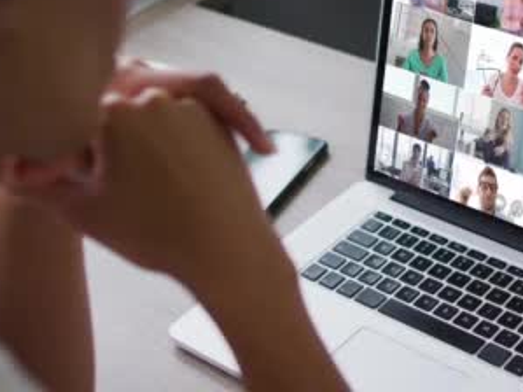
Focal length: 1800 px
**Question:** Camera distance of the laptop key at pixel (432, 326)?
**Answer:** Depth: 4.6 feet.

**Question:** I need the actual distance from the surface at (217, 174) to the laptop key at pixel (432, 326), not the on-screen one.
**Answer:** I get 0.9 feet.

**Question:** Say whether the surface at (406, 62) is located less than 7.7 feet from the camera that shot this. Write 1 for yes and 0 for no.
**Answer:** 1

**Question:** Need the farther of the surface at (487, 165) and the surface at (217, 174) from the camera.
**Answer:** The surface at (487, 165) is deeper.

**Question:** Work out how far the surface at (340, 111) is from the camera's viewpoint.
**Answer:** Its depth is about 5.6 feet.

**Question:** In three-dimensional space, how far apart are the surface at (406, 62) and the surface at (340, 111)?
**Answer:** Best guess: 0.7 feet.

